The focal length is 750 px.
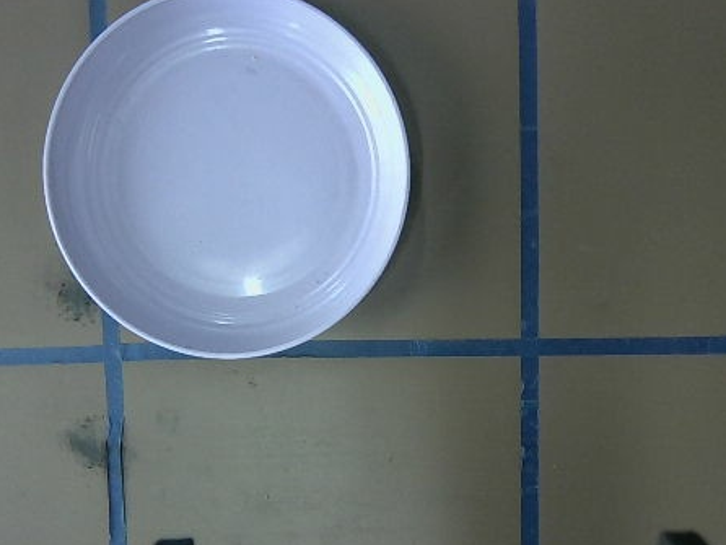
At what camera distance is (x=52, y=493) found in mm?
445

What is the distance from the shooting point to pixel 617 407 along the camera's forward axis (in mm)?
419

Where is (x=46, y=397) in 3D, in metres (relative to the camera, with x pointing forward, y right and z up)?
(0.441, -0.185, -0.073)

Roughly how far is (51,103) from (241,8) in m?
0.125

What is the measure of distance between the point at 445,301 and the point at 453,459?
0.090m

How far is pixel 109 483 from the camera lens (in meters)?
0.442

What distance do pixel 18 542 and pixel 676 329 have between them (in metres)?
0.401

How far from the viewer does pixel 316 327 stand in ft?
1.331

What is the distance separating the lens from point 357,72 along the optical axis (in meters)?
0.401

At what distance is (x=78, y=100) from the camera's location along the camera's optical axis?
0.408 m

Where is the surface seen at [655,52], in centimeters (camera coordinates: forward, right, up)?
(40.7, 15.8, 11.9)

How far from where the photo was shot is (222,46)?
415mm

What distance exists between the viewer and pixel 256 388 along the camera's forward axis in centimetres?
43.2

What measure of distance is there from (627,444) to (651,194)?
0.459ft

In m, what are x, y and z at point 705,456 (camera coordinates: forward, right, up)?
(0.417, 0.191, -0.102)

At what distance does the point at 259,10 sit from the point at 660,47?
0.711ft

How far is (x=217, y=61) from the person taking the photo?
0.418 m
